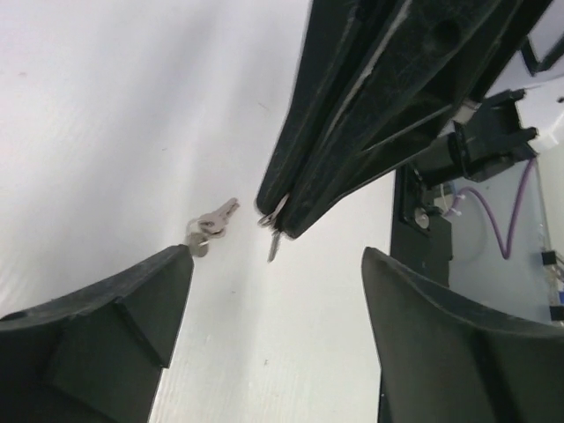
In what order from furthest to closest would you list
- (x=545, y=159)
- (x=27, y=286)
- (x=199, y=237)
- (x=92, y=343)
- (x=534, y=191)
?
(x=545, y=159), (x=534, y=191), (x=199, y=237), (x=27, y=286), (x=92, y=343)

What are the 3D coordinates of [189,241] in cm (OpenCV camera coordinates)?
(-7.4, 2.1, 26.2)

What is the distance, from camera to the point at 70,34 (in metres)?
0.246

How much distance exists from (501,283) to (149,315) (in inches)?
25.35

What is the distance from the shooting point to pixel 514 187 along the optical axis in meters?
0.742

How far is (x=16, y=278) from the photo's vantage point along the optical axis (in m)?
0.195

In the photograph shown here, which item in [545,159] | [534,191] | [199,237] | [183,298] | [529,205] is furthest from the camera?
[545,159]

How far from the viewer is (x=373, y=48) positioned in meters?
0.100

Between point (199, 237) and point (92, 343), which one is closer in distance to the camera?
point (92, 343)

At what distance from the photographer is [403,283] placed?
9.9cm

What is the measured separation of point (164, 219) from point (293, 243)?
0.123 metres

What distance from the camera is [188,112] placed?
0.291 meters

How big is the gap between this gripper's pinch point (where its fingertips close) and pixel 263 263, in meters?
0.154

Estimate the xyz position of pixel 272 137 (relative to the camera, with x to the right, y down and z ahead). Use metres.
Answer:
(-0.013, -0.076, 0.343)

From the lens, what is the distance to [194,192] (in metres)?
0.276

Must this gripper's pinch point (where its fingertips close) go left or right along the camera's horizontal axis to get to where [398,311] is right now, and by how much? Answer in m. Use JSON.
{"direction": "right", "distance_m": 0.037}

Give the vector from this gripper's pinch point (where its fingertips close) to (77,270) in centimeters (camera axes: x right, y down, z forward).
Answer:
(-12.6, 1.9, 6.5)

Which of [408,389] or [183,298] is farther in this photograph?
[183,298]

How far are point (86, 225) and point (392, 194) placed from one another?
1.154ft

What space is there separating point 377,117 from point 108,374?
101 mm

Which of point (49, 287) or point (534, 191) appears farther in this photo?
point (534, 191)

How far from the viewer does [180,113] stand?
28.6cm

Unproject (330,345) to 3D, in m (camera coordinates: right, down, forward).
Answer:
(0.042, 0.123, 0.325)

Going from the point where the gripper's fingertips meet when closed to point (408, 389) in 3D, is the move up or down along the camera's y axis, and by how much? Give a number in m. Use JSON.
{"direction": "down", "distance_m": 0.030}

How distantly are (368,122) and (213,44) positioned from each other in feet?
0.895

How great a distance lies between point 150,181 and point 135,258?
0.059m

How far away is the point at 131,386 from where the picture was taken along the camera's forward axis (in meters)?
0.095
